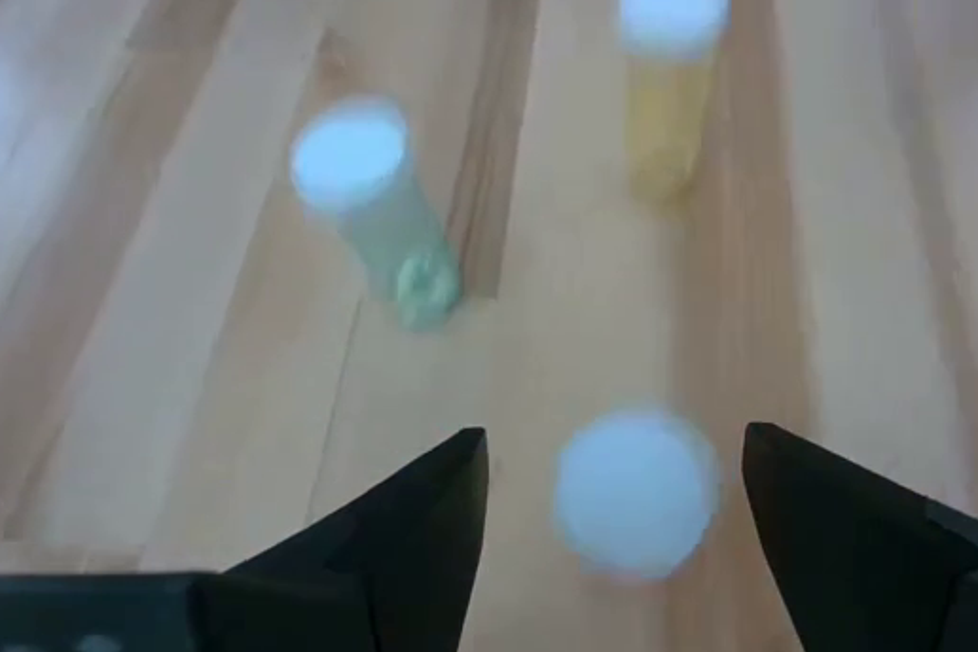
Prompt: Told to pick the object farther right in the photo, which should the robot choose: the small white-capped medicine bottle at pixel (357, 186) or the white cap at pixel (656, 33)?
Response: the white cap

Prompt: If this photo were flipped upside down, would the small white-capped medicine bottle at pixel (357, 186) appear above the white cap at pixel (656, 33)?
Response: yes

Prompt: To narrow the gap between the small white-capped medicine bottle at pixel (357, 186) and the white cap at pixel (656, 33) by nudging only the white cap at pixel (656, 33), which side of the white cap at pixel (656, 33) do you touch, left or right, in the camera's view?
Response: right

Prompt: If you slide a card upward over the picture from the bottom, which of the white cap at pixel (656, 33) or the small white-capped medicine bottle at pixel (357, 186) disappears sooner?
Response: the small white-capped medicine bottle

